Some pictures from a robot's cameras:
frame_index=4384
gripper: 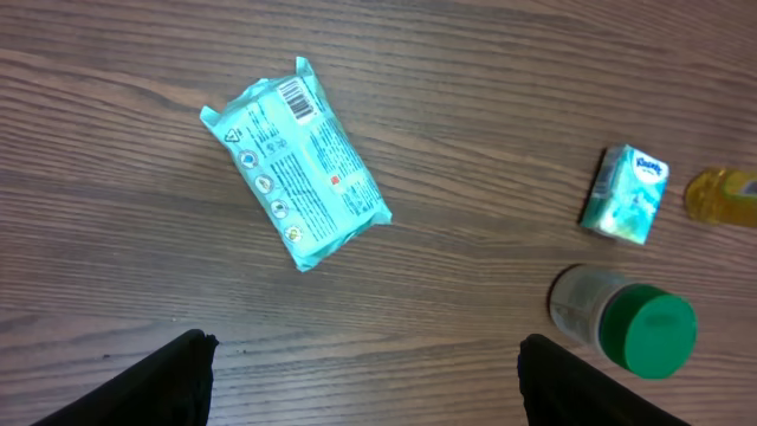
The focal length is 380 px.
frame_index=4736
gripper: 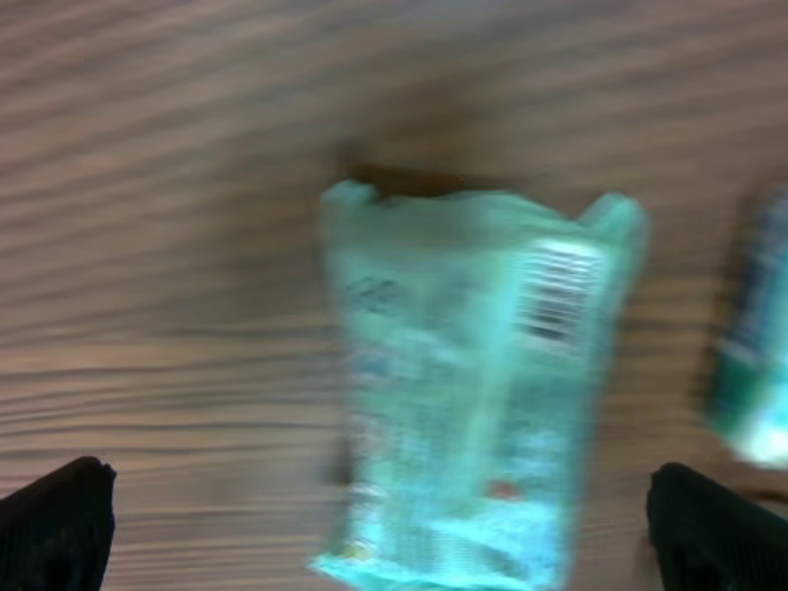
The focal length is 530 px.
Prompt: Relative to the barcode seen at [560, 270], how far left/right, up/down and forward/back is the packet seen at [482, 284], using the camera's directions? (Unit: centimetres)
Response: left: 2.0, down: 0.4, back: 0.1

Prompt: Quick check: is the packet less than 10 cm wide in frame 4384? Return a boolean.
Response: True

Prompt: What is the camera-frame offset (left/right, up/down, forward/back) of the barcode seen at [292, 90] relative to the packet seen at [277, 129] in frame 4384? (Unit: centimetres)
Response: right: 1.1, up: 2.5, back: 0.2

